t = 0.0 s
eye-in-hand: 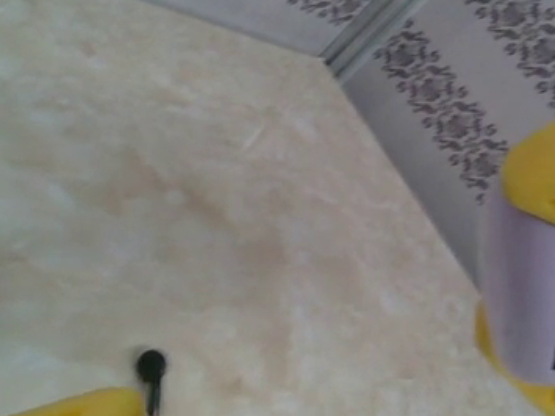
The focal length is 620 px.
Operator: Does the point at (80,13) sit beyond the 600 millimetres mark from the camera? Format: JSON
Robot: {"result": false}
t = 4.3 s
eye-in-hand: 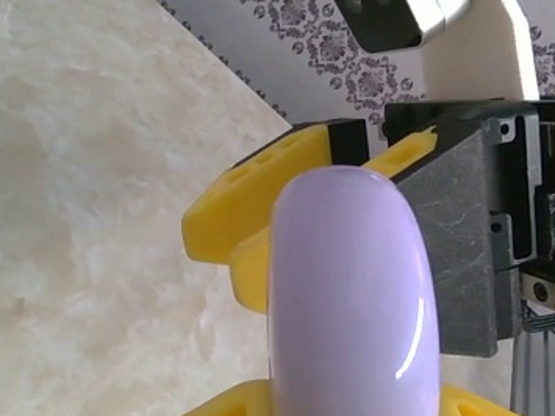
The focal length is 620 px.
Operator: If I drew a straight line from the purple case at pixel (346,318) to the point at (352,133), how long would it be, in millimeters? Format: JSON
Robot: {"result_mm": 154}
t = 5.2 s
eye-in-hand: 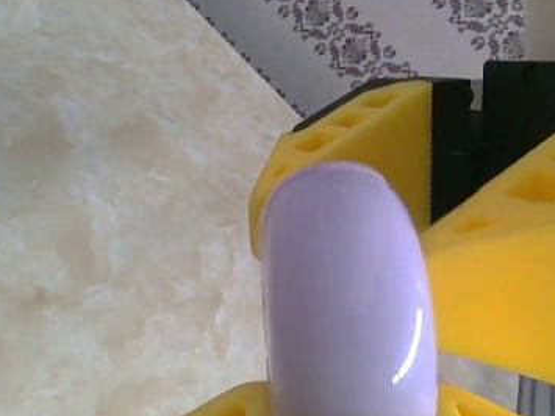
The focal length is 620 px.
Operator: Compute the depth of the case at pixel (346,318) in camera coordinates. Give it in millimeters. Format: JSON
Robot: {"result_mm": 68}
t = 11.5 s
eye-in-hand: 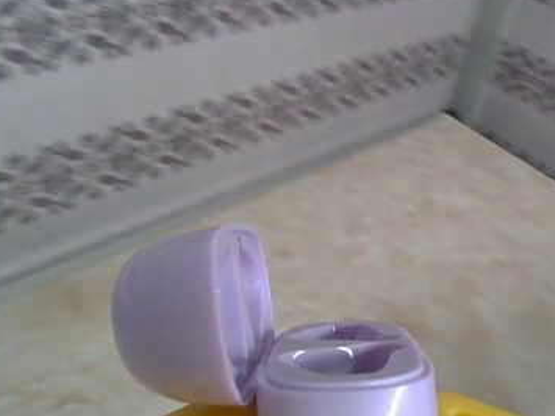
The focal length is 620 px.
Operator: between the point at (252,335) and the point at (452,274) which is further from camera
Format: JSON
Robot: {"result": "point at (452,274)"}
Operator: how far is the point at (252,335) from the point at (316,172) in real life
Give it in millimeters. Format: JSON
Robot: {"result_mm": 622}
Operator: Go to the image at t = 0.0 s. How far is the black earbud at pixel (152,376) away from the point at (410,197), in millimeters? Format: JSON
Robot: {"result_mm": 437}
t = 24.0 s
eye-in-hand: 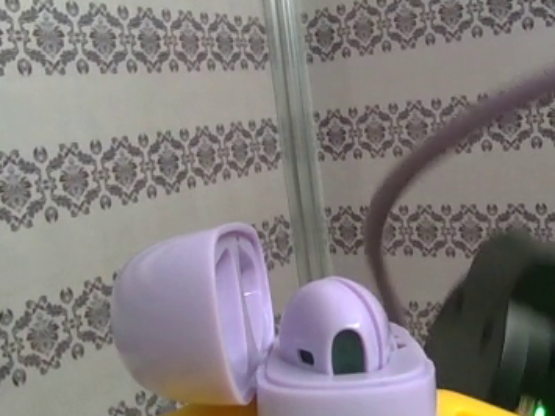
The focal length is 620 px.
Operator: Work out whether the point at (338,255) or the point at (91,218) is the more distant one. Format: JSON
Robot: {"result": "point at (338,255)"}
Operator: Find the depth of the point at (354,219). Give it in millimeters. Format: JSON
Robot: {"result_mm": 850}
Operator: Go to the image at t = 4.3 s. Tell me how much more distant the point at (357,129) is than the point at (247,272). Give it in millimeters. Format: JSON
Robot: {"result_mm": 67}
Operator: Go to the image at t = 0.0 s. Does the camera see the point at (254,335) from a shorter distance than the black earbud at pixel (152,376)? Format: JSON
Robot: {"result": false}
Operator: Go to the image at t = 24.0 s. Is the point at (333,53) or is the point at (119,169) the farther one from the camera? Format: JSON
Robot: {"result": "point at (333,53)"}
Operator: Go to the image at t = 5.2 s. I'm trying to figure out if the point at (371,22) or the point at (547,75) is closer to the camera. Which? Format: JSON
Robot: {"result": "point at (547,75)"}
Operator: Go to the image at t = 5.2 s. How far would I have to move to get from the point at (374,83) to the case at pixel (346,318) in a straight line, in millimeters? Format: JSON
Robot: {"result_mm": 116}
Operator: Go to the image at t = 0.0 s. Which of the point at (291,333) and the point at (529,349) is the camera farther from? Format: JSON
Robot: {"result": "point at (291,333)"}
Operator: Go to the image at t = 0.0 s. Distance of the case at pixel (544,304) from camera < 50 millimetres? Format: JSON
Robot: {"result": false}
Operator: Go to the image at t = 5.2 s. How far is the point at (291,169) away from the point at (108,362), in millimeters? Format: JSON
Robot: {"result_mm": 245}
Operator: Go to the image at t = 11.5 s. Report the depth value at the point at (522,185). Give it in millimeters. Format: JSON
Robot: {"result_mm": 723}
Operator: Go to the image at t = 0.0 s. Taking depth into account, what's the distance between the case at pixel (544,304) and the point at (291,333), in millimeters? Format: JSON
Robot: {"result_mm": 296}
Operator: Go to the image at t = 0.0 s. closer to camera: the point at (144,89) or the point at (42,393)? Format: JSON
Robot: {"result": "point at (42,393)"}
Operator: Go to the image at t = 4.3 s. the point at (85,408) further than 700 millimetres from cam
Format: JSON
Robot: {"result": false}
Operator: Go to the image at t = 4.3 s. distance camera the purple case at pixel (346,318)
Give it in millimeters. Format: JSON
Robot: {"result_mm": 68}
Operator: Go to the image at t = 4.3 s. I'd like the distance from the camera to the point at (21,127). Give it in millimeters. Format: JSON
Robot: {"result_mm": 436}
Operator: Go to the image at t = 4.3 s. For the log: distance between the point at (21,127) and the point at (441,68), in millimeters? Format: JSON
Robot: {"result_mm": 326}
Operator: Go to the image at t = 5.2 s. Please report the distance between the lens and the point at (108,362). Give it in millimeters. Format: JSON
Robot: {"result_mm": 349}
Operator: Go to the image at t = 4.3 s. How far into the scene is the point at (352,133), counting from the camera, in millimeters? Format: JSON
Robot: {"result_mm": 216}
